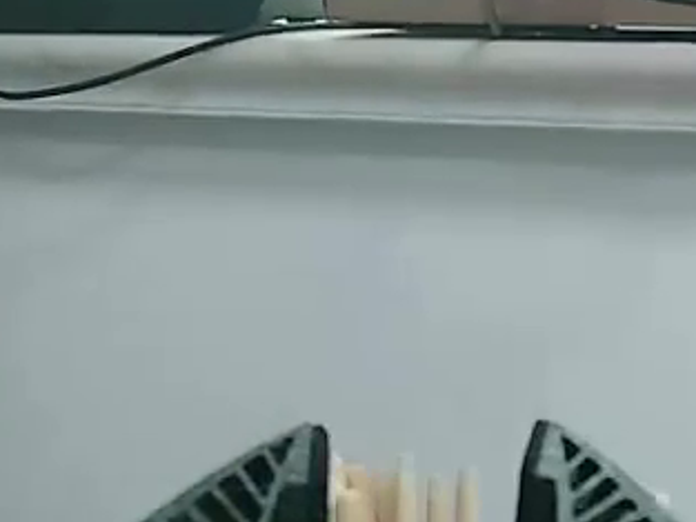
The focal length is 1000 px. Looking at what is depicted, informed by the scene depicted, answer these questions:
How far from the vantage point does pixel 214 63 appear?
1.239 ft

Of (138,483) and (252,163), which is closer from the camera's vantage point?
(252,163)

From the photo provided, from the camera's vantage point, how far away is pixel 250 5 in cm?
38.7

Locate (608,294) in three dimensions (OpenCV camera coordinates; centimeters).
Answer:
(10.1, 1.3, 38.4)

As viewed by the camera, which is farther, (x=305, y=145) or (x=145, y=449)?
(x=145, y=449)

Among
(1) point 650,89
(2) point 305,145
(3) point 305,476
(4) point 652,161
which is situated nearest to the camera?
(3) point 305,476

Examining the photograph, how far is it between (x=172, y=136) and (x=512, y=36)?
0.159 meters

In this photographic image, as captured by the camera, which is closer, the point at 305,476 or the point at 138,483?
the point at 305,476

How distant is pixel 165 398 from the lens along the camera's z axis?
46.7 cm

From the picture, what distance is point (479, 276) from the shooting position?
401mm

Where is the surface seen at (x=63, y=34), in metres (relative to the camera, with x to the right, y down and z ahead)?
(-0.113, -0.090, 0.405)

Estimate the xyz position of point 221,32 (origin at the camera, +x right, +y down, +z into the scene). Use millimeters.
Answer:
(-49, -89, 392)

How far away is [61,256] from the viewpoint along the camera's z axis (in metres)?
0.468

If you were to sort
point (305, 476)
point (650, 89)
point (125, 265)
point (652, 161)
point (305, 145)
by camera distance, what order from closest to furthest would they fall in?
1. point (305, 476)
2. point (650, 89)
3. point (652, 161)
4. point (305, 145)
5. point (125, 265)

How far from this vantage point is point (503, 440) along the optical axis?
1.356 feet

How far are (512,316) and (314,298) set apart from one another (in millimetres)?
86

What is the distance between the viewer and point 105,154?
0.447 meters

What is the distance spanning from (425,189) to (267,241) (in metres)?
0.075

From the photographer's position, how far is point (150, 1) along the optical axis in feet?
1.297

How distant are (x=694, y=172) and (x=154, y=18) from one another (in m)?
0.215

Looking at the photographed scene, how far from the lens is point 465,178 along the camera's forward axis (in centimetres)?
39.3

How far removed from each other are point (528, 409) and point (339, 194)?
11.8cm
